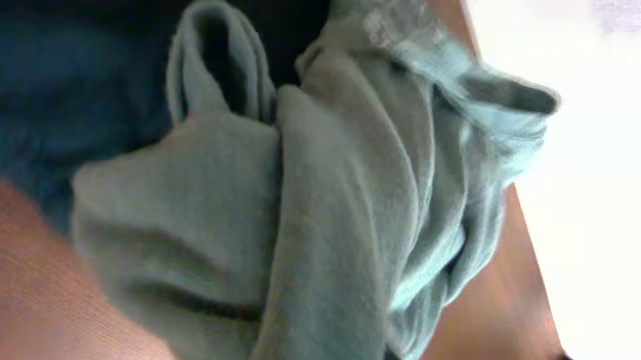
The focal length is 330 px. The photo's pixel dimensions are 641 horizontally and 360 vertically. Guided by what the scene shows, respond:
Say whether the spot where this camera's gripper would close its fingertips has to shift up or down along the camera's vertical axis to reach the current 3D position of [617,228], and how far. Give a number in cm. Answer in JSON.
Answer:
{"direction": "down", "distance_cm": 3.4}

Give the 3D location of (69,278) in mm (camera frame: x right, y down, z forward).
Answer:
(-137, 53, 175)

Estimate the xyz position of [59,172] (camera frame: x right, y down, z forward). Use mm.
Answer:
(-128, -4, 158)

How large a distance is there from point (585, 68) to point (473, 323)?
36.2 cm

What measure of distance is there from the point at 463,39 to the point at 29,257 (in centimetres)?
42.8

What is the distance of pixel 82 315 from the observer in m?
0.18

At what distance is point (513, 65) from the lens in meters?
0.39

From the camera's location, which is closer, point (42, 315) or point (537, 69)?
point (42, 315)

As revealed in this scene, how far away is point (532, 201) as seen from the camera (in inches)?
20.64

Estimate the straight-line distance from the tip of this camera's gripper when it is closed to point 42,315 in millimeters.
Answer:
168

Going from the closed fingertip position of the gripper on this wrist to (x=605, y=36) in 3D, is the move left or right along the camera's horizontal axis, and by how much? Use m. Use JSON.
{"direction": "right", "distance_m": 0.274}

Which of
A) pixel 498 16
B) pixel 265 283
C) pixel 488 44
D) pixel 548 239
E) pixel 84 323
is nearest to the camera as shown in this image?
pixel 265 283

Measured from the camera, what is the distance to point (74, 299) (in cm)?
17.7

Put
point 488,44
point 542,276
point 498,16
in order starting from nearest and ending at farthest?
point 498,16 < point 488,44 < point 542,276

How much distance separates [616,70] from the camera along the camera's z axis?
1.062 ft

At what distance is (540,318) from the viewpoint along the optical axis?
26.00 inches

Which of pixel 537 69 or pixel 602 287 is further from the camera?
pixel 602 287

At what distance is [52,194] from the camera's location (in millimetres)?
161

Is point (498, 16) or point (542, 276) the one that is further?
point (542, 276)

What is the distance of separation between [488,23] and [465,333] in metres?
0.41

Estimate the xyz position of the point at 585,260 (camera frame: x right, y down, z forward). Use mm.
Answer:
(446, 135, 544)

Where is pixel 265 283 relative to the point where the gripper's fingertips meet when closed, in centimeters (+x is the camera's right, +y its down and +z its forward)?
(-1.7, -0.1, 0.7)

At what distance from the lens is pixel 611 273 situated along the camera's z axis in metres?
0.53

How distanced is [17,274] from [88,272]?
0.03 meters

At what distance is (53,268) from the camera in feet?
0.56

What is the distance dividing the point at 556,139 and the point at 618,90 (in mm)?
92
